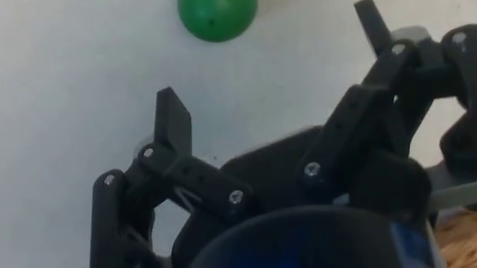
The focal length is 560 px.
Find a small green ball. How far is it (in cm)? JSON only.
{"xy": [217, 1], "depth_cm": 28.6}
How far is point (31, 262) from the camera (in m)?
0.48
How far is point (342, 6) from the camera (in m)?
0.32
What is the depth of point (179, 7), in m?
0.30
